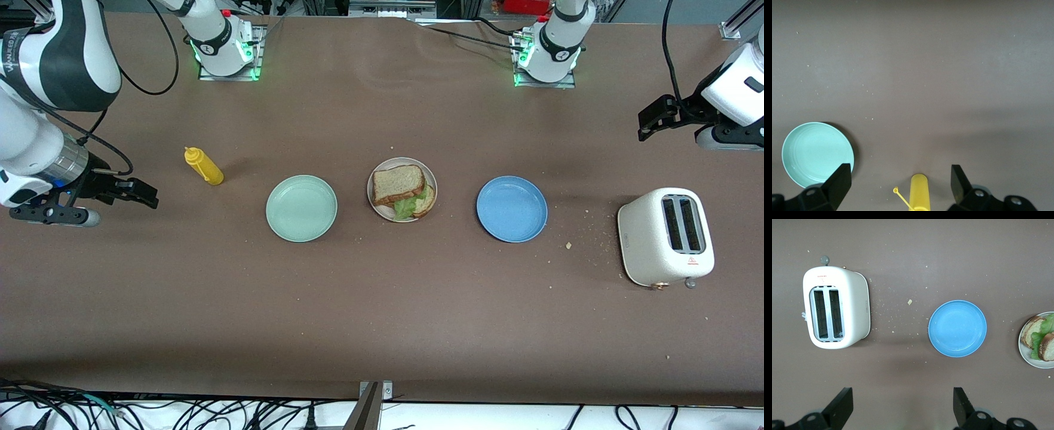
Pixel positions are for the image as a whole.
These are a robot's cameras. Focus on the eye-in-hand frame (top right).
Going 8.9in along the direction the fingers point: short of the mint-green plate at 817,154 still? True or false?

True

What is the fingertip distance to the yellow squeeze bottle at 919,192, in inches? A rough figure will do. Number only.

11

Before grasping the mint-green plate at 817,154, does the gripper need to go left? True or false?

True

